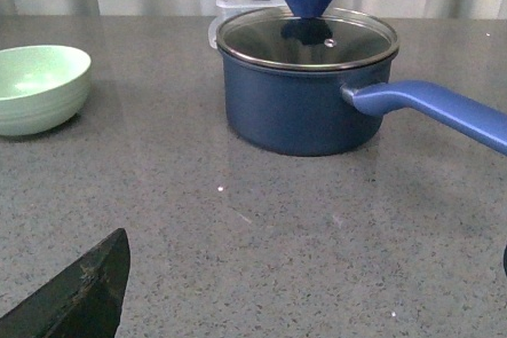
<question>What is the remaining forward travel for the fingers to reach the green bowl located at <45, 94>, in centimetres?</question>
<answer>29</answer>
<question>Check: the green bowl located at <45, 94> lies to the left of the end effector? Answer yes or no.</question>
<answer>yes</answer>
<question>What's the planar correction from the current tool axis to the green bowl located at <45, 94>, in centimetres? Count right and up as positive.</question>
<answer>[-21, -10]</answer>
